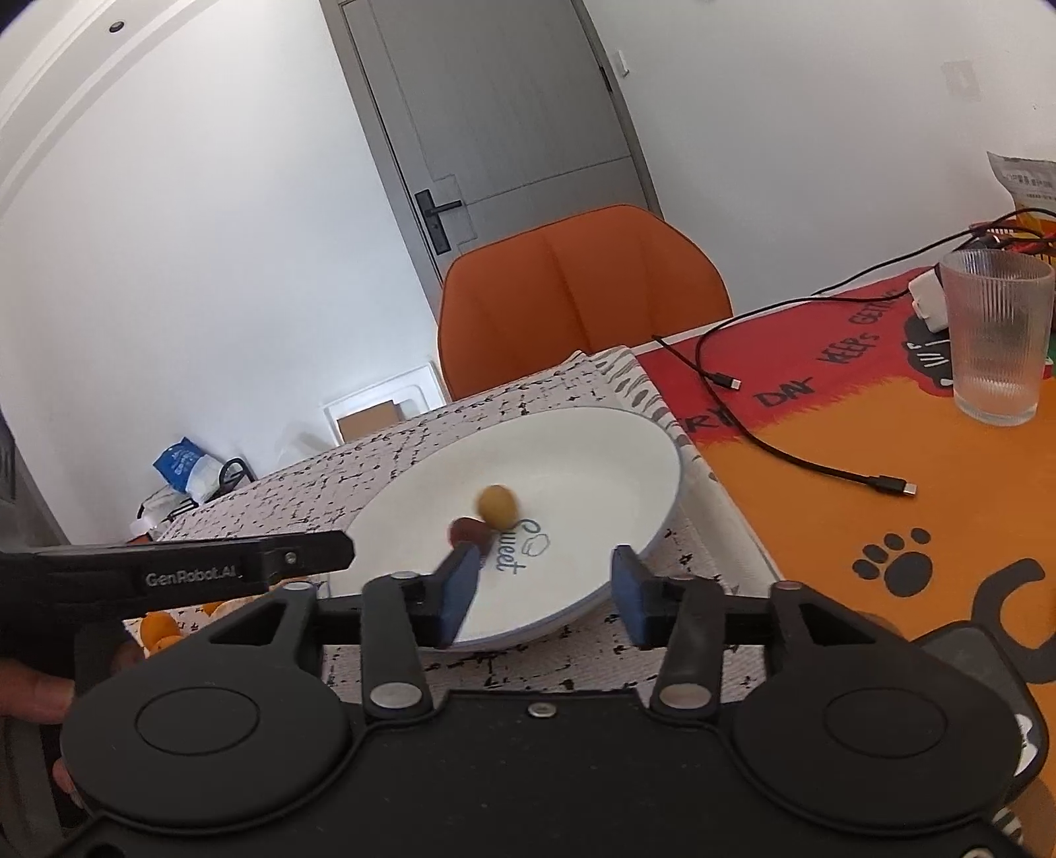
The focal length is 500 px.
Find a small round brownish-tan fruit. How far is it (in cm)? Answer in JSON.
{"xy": [496, 505], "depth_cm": 29.1}
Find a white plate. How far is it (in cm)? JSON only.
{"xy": [595, 478], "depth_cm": 29.8}
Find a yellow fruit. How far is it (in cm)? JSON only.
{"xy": [156, 627], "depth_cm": 27.2}
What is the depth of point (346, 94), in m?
1.33
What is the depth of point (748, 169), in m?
0.93
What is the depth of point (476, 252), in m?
0.80
